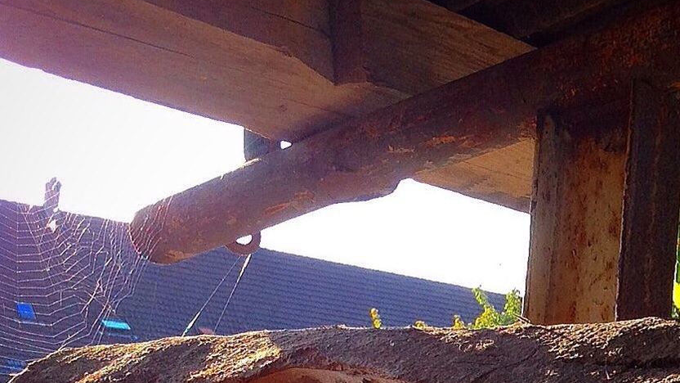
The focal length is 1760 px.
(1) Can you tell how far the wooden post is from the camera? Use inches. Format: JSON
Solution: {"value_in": 45.3}
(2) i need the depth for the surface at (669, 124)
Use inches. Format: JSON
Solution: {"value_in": 44.1}
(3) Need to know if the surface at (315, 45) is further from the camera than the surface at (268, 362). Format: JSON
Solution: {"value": true}
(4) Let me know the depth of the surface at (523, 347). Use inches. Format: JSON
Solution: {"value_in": 33.0}
